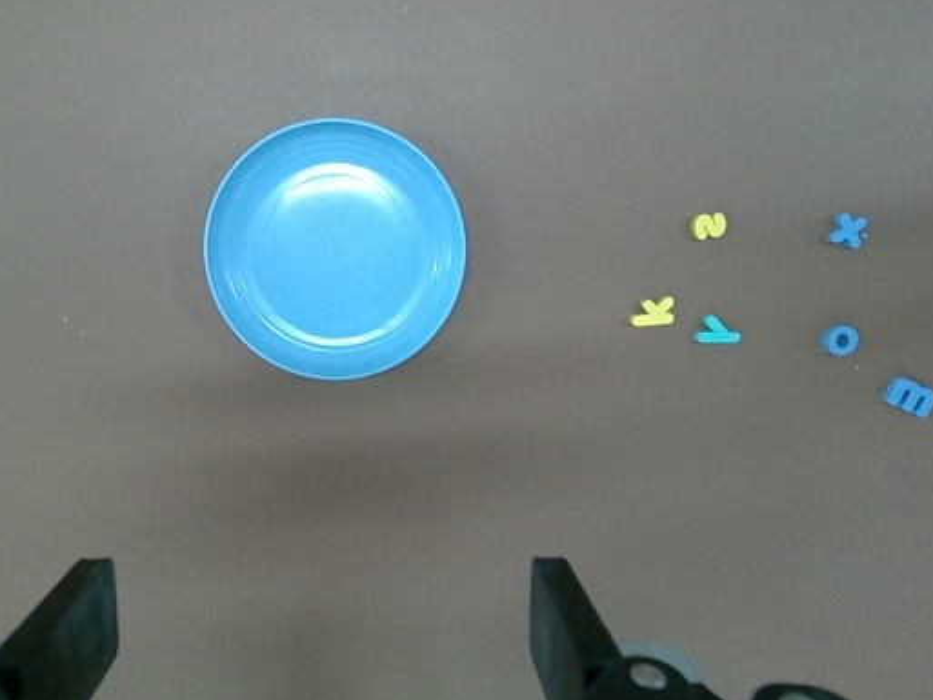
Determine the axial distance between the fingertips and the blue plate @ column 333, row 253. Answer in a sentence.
To be level with the blue plate @ column 333, row 253, the gripper must still advance 39.2 centimeters.
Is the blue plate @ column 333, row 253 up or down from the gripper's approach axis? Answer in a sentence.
In the tool frame, the vertical direction toward the blue plate @ column 333, row 253 is up.
